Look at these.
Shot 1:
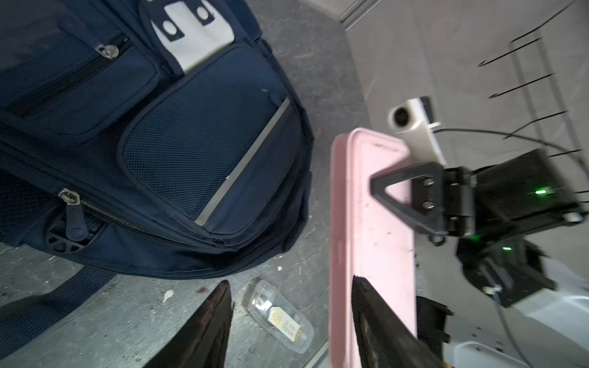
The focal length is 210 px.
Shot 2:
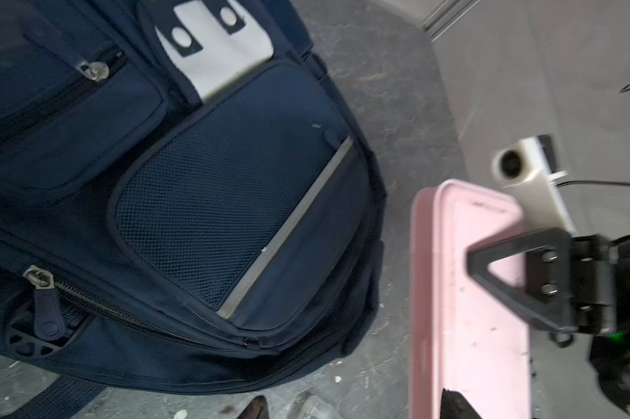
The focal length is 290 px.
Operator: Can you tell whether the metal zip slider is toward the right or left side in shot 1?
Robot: left
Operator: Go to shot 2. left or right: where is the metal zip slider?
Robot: left
